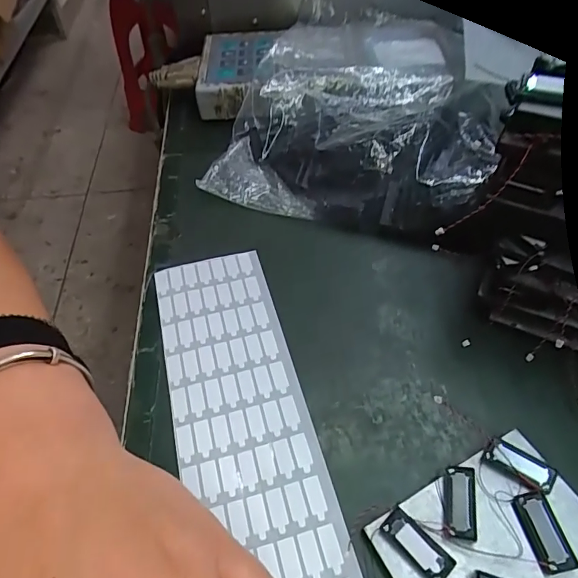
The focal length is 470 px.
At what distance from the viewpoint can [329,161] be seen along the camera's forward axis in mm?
306

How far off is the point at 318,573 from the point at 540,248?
0.17m

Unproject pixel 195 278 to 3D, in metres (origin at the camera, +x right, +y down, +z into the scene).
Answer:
(-0.054, -0.006, 0.270)

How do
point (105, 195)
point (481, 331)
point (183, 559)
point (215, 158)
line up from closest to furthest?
point (183, 559) → point (481, 331) → point (215, 158) → point (105, 195)

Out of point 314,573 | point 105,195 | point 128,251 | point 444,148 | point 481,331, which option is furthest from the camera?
point 105,195

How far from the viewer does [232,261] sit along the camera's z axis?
27.8 centimetres

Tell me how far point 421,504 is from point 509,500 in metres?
0.03

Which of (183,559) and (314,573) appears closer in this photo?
(183,559)

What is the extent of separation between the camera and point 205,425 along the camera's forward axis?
217mm

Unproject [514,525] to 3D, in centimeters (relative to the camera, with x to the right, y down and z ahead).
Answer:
(8.7, 9.0, 17.9)

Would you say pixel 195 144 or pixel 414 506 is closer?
pixel 414 506

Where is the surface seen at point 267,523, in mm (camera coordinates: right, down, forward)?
(-9, 95, 188)

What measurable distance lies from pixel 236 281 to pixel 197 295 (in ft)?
0.08

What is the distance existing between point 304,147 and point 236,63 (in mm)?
112

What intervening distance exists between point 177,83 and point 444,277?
0.892 feet

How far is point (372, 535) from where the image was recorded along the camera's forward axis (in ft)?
0.59

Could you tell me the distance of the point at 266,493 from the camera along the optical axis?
19.6 centimetres

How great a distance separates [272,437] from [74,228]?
4.600ft

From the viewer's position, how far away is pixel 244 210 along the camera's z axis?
307mm

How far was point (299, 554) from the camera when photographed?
18.1 centimetres

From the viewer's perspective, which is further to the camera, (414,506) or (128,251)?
(128,251)

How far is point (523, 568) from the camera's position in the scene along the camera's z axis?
0.557 ft

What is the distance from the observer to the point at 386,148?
29.0 cm
